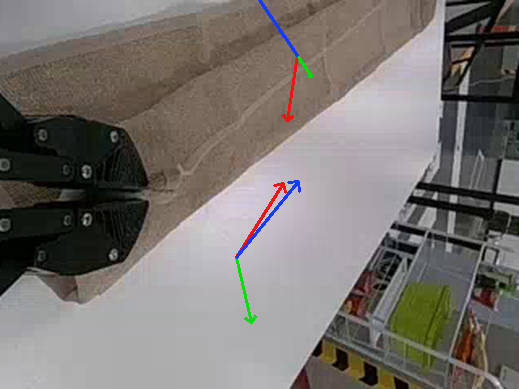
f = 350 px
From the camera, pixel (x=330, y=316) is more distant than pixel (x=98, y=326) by 358 mm.
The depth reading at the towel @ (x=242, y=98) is 350 mm.
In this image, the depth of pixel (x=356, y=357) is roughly 2159 mm.
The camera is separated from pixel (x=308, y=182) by 502 mm.
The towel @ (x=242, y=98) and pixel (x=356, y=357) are 2207 mm apart.
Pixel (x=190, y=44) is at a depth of 305 mm.
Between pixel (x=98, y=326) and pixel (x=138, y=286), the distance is 44 mm.
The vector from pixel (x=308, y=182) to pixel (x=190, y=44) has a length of 262 mm.
